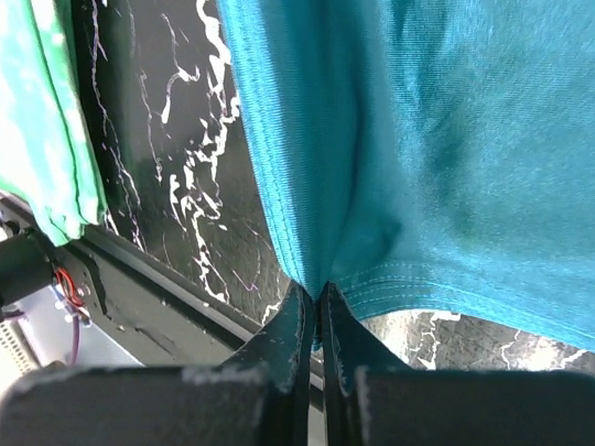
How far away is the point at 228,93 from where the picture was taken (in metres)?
0.208

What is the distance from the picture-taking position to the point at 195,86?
221 millimetres

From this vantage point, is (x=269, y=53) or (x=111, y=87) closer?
(x=269, y=53)

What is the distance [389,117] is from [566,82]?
5.6 centimetres

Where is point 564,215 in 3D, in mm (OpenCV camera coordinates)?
(84, -2, 129)

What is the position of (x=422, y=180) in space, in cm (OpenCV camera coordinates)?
(4.6, -1.6, 15.5)

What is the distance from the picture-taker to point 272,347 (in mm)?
87

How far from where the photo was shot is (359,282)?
170 millimetres

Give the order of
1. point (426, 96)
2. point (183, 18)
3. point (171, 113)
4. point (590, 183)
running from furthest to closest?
1. point (171, 113)
2. point (183, 18)
3. point (426, 96)
4. point (590, 183)

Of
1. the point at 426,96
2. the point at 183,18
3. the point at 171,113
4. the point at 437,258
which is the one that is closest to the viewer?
the point at 426,96

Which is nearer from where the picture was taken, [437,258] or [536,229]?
[536,229]

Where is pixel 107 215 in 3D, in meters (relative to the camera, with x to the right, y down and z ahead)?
(-0.155, -0.006, 0.360)

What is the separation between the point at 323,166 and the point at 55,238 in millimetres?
354

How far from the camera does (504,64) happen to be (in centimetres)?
12.4

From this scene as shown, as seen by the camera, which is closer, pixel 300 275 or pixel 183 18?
pixel 300 275

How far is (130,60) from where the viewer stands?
24.8cm

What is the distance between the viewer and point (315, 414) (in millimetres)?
92

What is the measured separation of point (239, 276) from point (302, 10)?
172 mm

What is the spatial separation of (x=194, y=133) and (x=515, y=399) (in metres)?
0.228

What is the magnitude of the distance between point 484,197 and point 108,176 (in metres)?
0.277

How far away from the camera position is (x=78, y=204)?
0.327 meters

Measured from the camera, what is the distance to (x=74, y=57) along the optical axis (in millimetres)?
273

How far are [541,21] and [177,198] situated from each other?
0.220 meters
